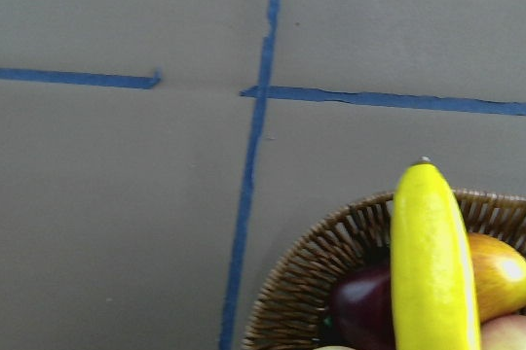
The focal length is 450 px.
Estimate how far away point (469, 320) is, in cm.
21.4
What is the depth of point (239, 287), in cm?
33.5
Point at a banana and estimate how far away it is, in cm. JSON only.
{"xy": [434, 298], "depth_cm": 21.7}
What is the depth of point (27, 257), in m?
0.362
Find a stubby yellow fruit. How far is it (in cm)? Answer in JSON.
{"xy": [504, 274], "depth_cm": 25.7}
